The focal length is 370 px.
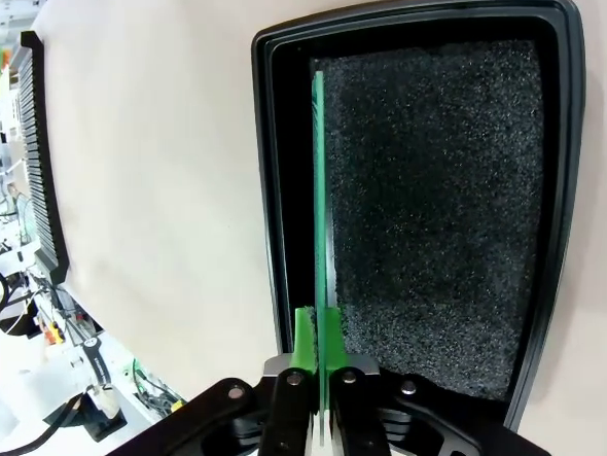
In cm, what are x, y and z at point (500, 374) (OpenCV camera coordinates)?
(8.9, 6.6, 14.1)

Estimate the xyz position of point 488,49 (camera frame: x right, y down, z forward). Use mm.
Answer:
(68, -66, 114)

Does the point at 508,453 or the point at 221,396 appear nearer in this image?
the point at 508,453

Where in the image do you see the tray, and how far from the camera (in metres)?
[268,170], 0.175 metres

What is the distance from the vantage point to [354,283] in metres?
0.185

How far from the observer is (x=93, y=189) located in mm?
425

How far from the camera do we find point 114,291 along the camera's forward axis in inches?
18.44

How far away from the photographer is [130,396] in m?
0.979

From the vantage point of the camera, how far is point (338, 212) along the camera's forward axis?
18.0cm

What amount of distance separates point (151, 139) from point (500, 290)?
284 mm

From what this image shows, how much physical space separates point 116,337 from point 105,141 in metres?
0.329

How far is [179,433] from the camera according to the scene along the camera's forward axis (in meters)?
0.082

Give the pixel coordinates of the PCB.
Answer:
[320,201]

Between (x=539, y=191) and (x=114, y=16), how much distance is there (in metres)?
0.388

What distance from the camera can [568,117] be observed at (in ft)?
0.297

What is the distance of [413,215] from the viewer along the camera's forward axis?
0.154m

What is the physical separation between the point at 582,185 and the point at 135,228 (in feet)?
1.242

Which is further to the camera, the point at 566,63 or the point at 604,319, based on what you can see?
the point at 604,319

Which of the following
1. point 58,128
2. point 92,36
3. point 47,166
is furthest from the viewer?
point 47,166
